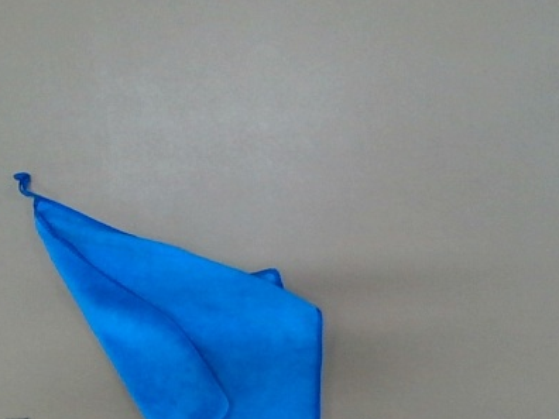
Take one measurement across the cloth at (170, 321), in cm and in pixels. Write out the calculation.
Real size ≈ 17.3 cm
Edge pixels: (110, 357), (256, 272)
Size in the image = √((256 − 110)² + (357 − 272)²) = 169 px
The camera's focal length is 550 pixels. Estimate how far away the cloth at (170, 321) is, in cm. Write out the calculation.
Distance = focal length × real size / size in the image = 550 × 17.3 / 169 = 56.3 cm
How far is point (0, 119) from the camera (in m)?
0.544
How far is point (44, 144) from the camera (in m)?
0.546
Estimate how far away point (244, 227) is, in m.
0.553
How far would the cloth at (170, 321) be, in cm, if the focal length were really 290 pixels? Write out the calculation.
Distance = focal length × real size / size in the image = 290 × 17.3 / 169 = 29.7 cm
